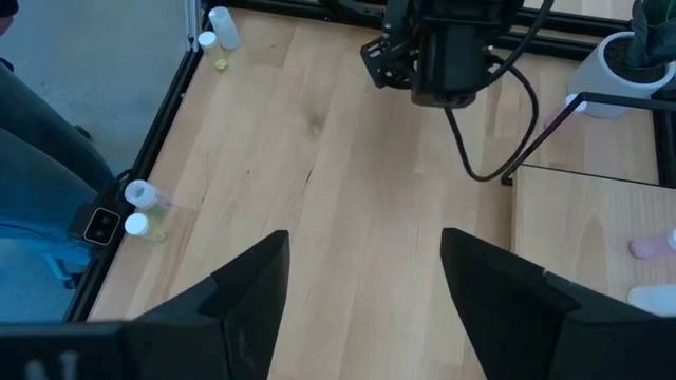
(1) Would the white bottle seen at (144,195) remain out ahead of the end effector after it moves 15 cm forward? Answer in JSON.
Solution: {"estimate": true}
